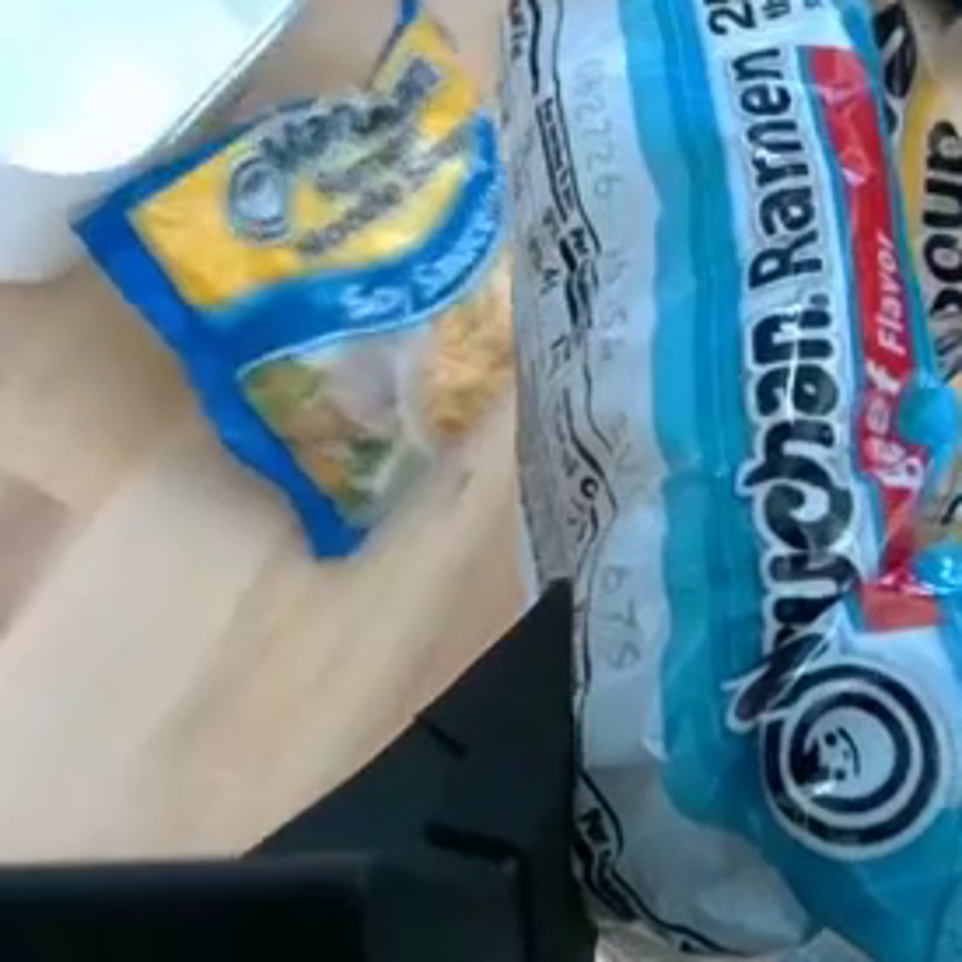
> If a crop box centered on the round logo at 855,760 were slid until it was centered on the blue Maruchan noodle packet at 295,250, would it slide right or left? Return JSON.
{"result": "left"}
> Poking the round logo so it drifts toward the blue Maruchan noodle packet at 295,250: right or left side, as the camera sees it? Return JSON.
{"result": "right"}
